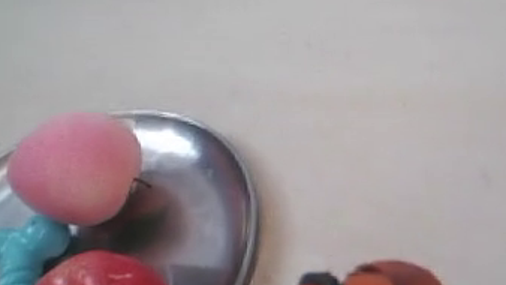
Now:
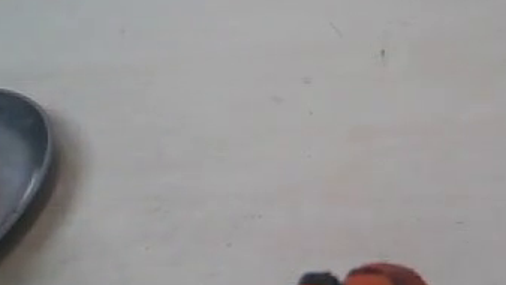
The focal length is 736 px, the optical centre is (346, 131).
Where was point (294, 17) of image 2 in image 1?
[497, 50]
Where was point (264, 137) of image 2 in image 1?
[474, 227]
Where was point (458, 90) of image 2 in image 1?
out of view
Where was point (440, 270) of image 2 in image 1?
out of view
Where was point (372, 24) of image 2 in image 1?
out of view
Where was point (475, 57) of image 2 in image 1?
out of view
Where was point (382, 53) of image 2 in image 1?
out of view
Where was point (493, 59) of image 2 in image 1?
out of view
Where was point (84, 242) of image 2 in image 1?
out of view
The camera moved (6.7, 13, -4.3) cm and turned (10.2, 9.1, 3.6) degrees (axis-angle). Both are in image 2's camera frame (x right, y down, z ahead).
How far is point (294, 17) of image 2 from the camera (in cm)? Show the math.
In image 1: (497, 50)
Lens distortion: small
Without the rotation = (497, 50) rotated by (-10.2, -9.1, -3.6) degrees = (376, 176)
Parallax in y = 176 - 17 = 159 px
Pixels from centre = 176 - 131 = 45 px
Depth = (focal length * move down - pixels from centre * move ahead) / parallax = (736 * 13 - 45 * (-4.3)) / 159 = (9568 - (-193.5)) / 159 = 9761.5 / 159 = 61.4 cm
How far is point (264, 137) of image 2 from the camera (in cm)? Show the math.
In image 1: (474, 227)
Lens distortion: small
Without the rotation = (474, 227) rotated by (-10.2, -9.1, -3.6) degrees = (368, 358)
Parallax in y = 358 - 137 = 221 px
Pixels from centre = 358 - 131 = 227 px
Depth = (focal length * move down - pixels from centre * move ahead) / parallax = (736 * 13 - 227 * (-4.3)) / 221 = (9568 - (-976.1)) / 221 = 10544.1 / 221 = 47.7 cm
